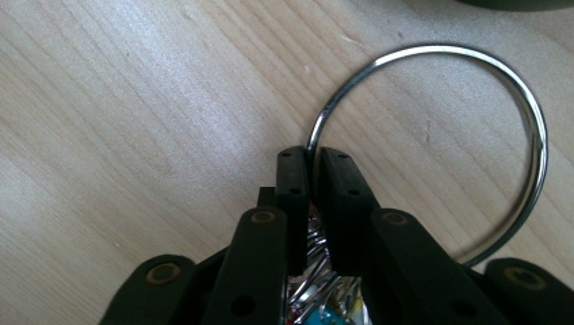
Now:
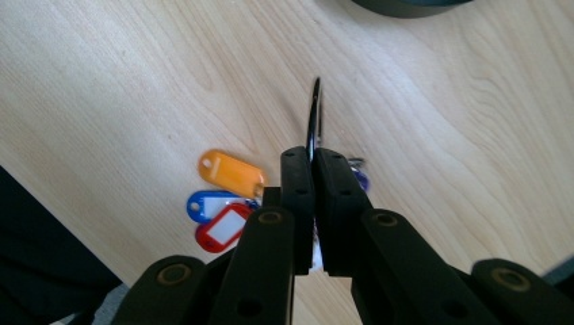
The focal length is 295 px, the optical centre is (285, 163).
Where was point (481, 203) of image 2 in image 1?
out of view
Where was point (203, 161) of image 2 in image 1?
hidden
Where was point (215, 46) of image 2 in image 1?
[164, 104]
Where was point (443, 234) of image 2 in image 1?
out of view
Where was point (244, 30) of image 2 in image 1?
[212, 71]
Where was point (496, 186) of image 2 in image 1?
out of view
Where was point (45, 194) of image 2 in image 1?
out of view
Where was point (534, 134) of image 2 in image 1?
out of view
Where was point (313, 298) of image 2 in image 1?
out of view
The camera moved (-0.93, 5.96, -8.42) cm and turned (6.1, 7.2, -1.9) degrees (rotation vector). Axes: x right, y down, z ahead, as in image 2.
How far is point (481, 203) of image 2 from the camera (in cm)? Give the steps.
Match in image 1: out of view, so can't triangulate
Depth ~ 22.4 cm
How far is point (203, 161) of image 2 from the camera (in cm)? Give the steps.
Match in image 1: hidden, so can't triangulate
Depth ~ 19.3 cm
